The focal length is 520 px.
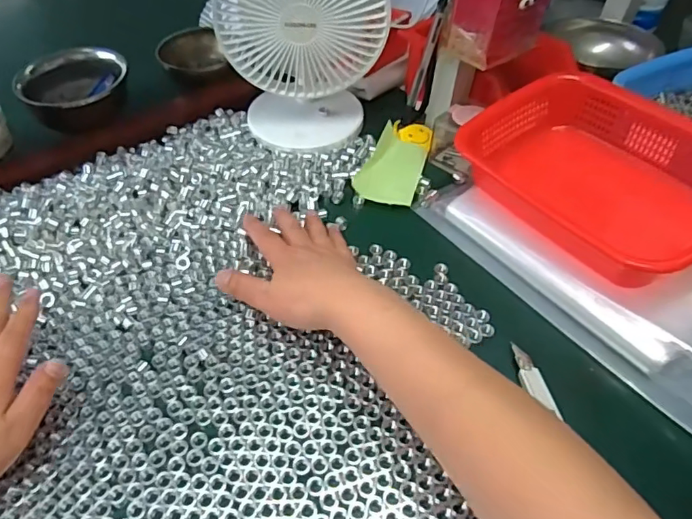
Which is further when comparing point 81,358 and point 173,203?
point 173,203

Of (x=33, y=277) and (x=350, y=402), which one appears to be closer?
(x=350, y=402)

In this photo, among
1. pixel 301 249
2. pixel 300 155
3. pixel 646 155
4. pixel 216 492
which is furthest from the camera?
pixel 300 155

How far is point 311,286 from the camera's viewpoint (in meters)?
0.37

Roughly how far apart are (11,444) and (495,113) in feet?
1.54

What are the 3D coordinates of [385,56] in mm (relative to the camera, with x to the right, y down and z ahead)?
(47, -256, 654)

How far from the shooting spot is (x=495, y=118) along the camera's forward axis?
0.50 meters

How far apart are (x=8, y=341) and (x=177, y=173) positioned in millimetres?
229

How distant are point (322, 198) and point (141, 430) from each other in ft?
0.91

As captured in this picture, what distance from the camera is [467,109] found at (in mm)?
546

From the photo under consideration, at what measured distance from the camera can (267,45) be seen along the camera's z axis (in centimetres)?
50.0

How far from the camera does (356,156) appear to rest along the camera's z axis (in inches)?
22.09

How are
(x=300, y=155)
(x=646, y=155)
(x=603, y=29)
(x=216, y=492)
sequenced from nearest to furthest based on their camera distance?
(x=216, y=492), (x=646, y=155), (x=300, y=155), (x=603, y=29)

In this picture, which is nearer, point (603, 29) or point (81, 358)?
point (81, 358)

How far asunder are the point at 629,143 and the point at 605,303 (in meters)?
0.17

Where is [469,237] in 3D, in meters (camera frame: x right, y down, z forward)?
(0.112, -0.021, 0.495)

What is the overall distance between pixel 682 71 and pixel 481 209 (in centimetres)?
29.9

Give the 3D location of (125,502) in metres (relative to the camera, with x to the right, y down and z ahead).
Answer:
(-0.145, 0.159, 0.324)

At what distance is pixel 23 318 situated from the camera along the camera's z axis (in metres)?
0.35

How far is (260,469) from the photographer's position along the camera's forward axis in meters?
0.34

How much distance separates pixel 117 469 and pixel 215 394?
8.2 centimetres

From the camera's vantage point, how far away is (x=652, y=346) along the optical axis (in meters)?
0.40

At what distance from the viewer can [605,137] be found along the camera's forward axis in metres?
0.52
